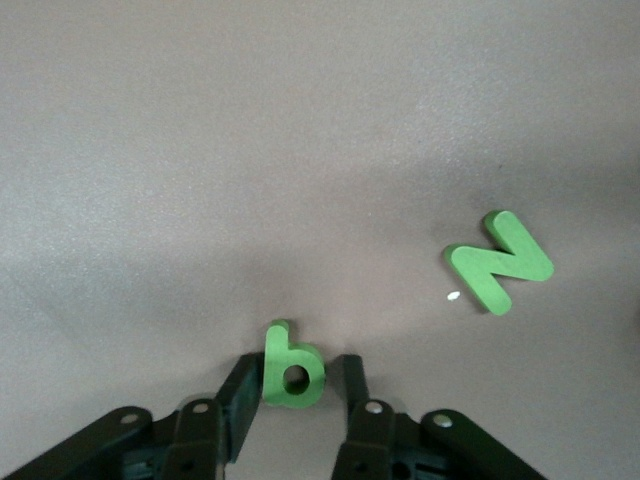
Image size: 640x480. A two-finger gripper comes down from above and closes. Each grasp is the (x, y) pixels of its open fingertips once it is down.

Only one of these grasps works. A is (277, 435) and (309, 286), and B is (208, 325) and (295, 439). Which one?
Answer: A

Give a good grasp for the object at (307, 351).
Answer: [[237, 357], [353, 362]]

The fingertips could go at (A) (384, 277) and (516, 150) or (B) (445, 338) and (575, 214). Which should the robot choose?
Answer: B

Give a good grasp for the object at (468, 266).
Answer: [[442, 304], [548, 217]]

